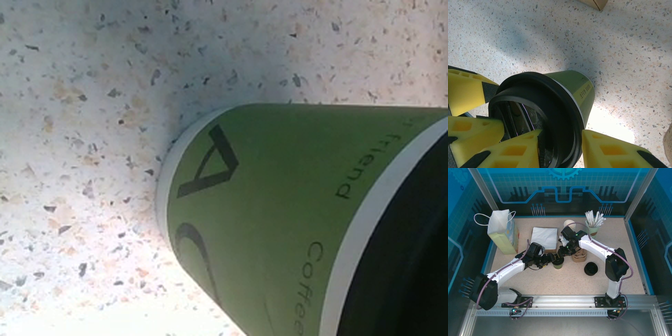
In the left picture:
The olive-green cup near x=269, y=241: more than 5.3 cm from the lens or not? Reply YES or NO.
YES
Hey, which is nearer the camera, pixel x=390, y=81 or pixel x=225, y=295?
pixel x=225, y=295
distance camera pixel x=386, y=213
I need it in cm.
8.1 cm
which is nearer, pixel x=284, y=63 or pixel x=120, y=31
pixel x=120, y=31
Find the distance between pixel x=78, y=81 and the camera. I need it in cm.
15.8 cm
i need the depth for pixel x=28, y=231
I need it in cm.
15.9 cm
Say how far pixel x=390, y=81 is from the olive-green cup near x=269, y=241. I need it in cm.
14.0 cm
